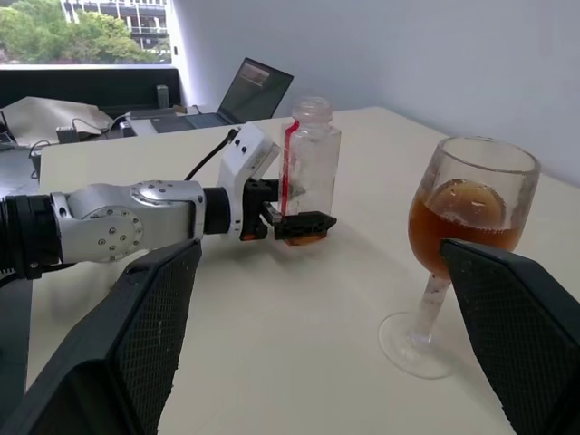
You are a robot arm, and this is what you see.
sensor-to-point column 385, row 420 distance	24.6 centimetres
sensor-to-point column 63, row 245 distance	27.3 centimetres
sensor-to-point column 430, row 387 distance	26.8 centimetres
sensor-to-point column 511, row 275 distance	7.4 centimetres
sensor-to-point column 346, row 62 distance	95.8 centimetres
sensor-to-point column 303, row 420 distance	24.3 centimetres
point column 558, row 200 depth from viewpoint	54.2 centimetres
